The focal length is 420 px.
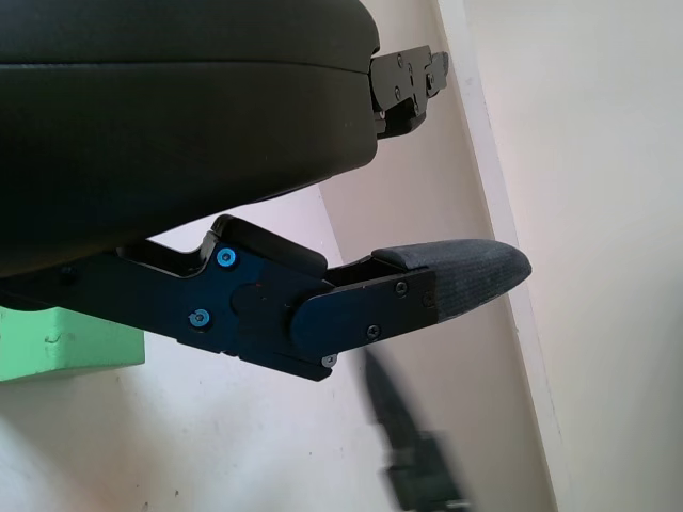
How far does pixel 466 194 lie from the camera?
0.648 metres

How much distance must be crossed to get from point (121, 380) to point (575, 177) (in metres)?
0.691

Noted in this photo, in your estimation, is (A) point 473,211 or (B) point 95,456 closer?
(B) point 95,456

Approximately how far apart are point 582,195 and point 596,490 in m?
0.590

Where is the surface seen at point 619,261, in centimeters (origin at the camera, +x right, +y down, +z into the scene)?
(46.9, 1.7, 69.8)

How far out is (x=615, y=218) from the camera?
0.678 m

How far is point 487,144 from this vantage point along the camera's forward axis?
2.091ft

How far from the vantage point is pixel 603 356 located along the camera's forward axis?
0.748 metres

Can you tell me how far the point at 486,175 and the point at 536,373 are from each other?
35.4cm

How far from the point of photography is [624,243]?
68.8cm

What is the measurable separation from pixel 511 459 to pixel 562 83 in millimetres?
646

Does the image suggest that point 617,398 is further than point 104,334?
Yes

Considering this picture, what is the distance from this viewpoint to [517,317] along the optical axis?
696 millimetres

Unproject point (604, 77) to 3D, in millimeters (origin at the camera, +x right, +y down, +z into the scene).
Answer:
(396, -262, 621)

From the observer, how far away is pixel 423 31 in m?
0.616

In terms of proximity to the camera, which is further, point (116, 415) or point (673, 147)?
point (673, 147)

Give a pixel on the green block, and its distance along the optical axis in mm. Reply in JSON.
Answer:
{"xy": [65, 341], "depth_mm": 147}

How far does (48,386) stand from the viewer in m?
0.180
